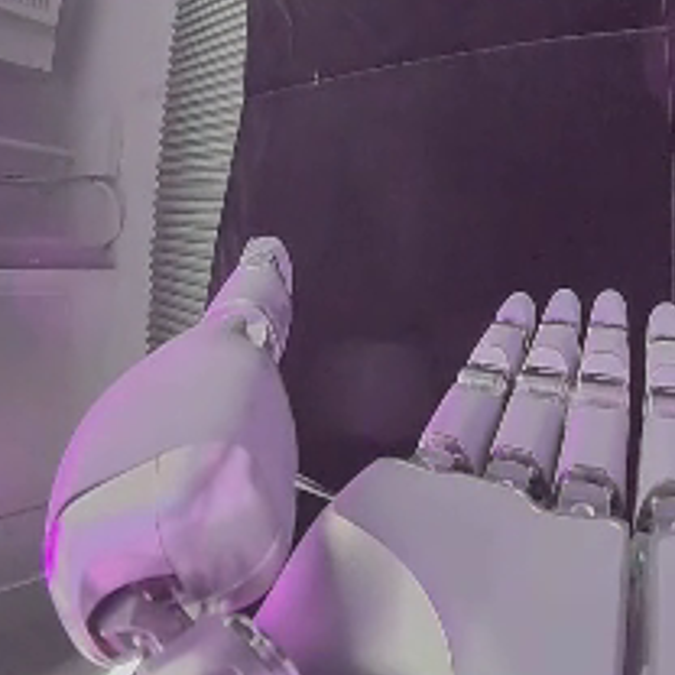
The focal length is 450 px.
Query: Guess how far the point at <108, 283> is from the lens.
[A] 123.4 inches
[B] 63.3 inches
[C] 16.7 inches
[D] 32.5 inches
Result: [B] 63.3 inches
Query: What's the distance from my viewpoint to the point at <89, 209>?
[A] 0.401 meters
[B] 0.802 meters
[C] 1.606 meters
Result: [C] 1.606 meters
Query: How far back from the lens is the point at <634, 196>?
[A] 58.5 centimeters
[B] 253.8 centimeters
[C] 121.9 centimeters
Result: [A] 58.5 centimeters
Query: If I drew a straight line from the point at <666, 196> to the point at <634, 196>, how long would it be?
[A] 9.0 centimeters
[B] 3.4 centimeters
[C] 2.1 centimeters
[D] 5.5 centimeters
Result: [D] 5.5 centimeters
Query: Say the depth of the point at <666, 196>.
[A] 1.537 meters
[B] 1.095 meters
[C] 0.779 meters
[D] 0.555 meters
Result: [D] 0.555 meters
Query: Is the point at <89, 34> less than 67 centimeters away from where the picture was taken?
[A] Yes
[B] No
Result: [B] No
